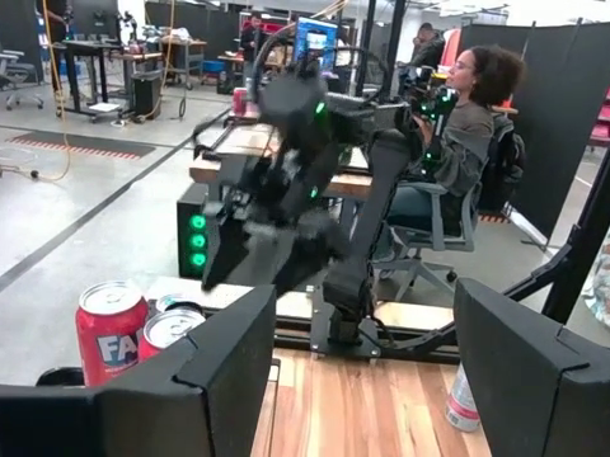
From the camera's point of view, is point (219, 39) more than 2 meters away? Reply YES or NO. YES
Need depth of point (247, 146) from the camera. Close to 203.7 centimeters.
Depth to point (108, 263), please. Depth: 251.3 centimeters.
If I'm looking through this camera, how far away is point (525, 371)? Point (525, 371) sits about 7.2 centimeters away.
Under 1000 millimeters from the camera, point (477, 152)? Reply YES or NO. NO
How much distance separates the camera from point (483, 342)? I'd say 8.6 centimeters.
